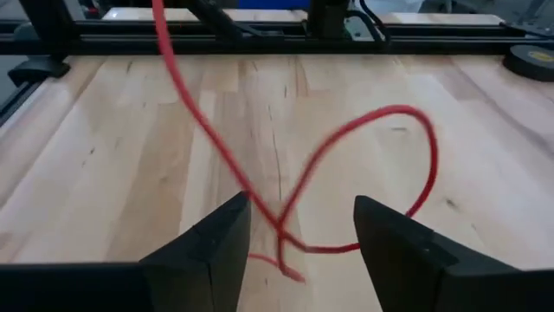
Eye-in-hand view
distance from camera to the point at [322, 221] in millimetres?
211 millimetres
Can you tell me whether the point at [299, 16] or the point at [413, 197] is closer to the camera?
the point at [413, 197]
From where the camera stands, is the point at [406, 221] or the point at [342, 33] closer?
the point at [406, 221]
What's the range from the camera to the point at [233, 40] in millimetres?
382 millimetres
